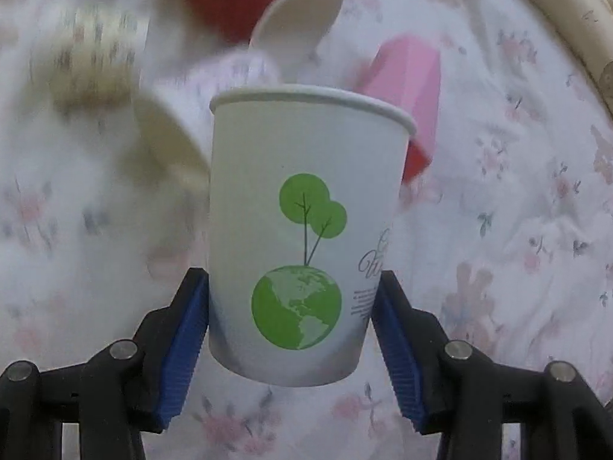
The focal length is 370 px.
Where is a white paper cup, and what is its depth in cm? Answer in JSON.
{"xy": [308, 163], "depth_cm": 8.9}
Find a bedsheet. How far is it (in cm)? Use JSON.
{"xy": [529, 236], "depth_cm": 27.5}
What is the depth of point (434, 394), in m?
0.063
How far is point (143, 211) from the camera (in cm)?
21.8
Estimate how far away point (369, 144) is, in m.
0.091
